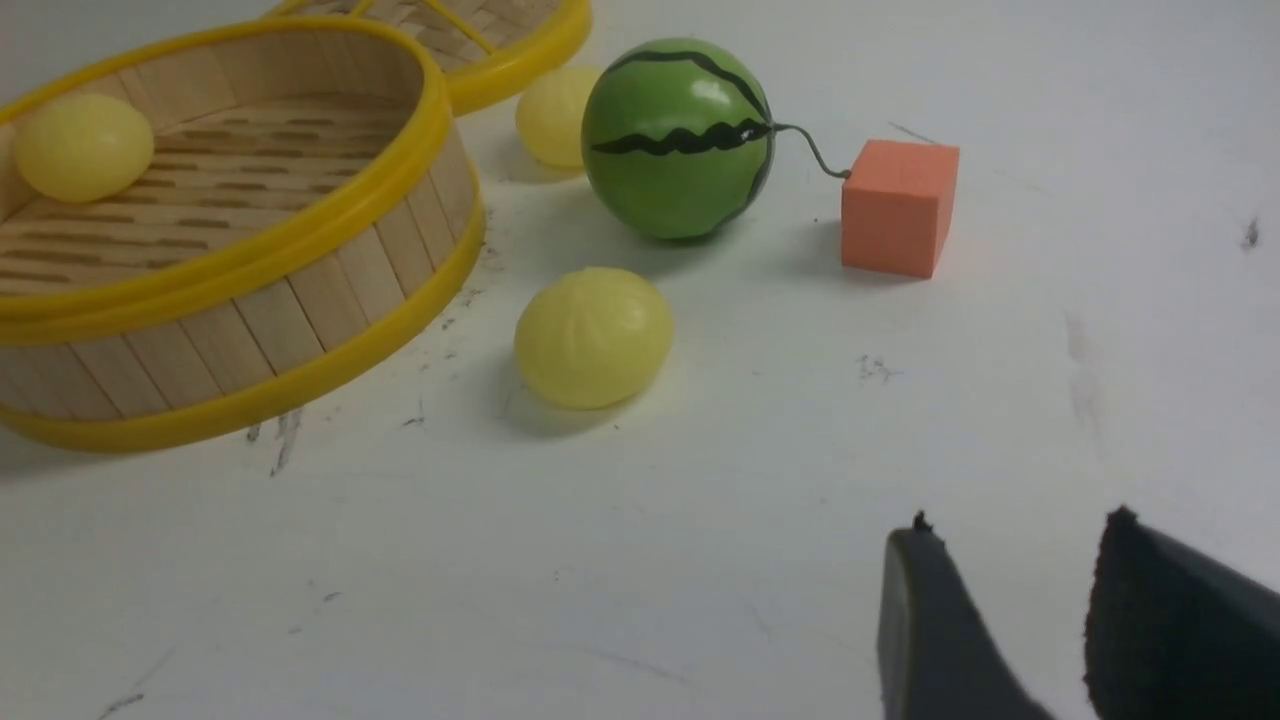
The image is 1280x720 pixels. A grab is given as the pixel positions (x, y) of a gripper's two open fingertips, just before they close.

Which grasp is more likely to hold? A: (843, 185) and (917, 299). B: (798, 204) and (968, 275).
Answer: A

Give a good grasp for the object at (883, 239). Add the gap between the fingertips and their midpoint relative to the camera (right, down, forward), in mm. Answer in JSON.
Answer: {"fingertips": [[825, 220], [978, 241]], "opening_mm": 58, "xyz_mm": [91, -56, 345]}

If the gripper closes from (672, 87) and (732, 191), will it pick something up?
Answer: Yes

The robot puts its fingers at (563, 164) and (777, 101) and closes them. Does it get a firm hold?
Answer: Yes

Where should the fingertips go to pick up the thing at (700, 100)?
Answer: [[561, 155], [793, 122]]

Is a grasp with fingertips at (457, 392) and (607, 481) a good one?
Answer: No

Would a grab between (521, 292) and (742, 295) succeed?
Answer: No

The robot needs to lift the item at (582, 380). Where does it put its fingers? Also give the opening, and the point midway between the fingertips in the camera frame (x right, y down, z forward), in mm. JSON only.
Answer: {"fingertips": [[484, 358], [718, 376]], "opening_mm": 86, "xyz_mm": [-22, -3, 315]}

